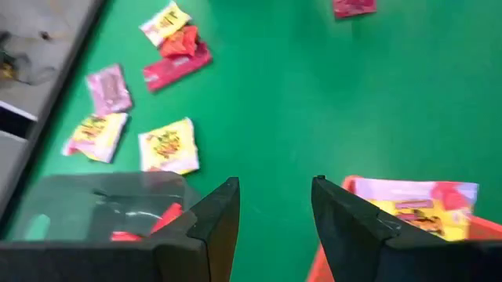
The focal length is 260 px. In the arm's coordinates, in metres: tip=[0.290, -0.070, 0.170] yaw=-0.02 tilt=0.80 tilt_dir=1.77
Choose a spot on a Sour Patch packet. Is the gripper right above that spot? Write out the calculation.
Sour Patch packet: pixel (433, 204)
Where the gripper would land: (301, 229)
Offset right in the image ≈ 0.103 m
Offset up in the image ≈ 0.009 m
Image right, in the arm's axes = (cos(yaw), sin(yaw)) = (cos(-0.02), sin(-0.02)) = (1.000, -0.020)
Image up, in the arm's axes = (-sin(yaw), cos(yaw)) = (0.020, 1.000)
Move = offset right · image right + offset up · image up = 0.103 · (1.000, -0.020) + 0.009 · (0.020, 1.000) = (0.103, 0.007) m
Target = tip + move = (0.290, -0.070) + (0.103, 0.007) = (0.393, -0.063) m
Length of the move = √(0.103² + 0.007²) = 0.103 m
Lined up (within 0.02 m)? 0.103 ≥ 0.02, so no
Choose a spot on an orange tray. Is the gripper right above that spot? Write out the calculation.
Orange tray: pixel (485, 230)
Where the gripper would land: (301, 229)
Offset right in the image ≈ 0.135 m
Offset up in the image ≈ -0.009 m
Image right, in the arm's axes = (cos(yaw), sin(yaw)) = (cos(-0.02), sin(-0.02)) = (1.000, -0.020)
Image up, in the arm's axes = (-sin(yaw), cos(yaw)) = (0.020, 1.000)
Move = offset right · image right + offset up · image up = 0.135 · (1.000, -0.020) + (-0.009) · (0.020, 1.000) = (0.135, -0.012) m
Target = tip + move = (0.290, -0.070) + (0.135, -0.012) = (0.425, -0.082) m
Length of the move = √(0.135² + (-0.012)²) = 0.136 m
Lined up (within 0.02 m)? 0.136 ≥ 0.02, so no
